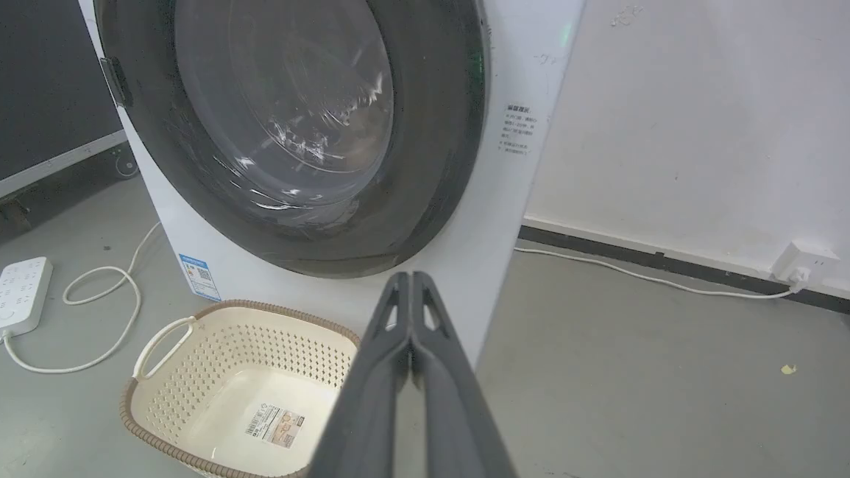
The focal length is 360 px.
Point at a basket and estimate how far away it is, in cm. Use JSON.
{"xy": [228, 406], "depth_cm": 60.8}
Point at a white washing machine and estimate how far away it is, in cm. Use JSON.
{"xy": [335, 120], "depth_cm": 45.4}
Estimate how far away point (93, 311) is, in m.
0.766
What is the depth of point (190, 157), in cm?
50.1
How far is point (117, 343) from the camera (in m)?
0.701
